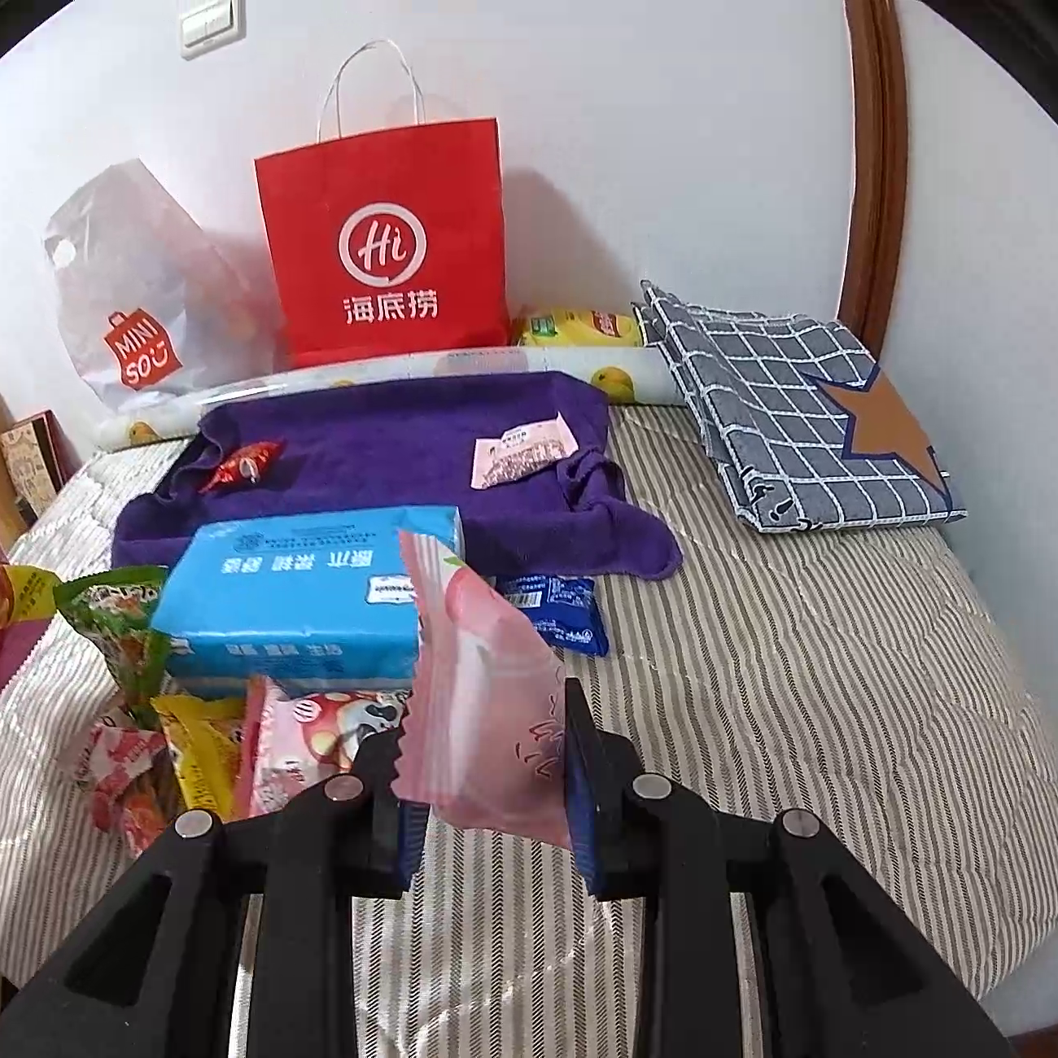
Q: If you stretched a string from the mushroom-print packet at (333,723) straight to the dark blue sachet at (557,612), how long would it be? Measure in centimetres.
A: About 12.6 cm apart.
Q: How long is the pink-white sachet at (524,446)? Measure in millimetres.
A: It measures roughly 79 mm.
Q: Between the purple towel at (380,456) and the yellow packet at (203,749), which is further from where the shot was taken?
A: The purple towel is further away.
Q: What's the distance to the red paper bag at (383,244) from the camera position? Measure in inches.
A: 15.2 in, roughly.
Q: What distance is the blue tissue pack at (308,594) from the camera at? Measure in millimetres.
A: About 210 mm from the camera.
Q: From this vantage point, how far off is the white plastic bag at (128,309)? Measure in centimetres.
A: Around 36.0 cm.
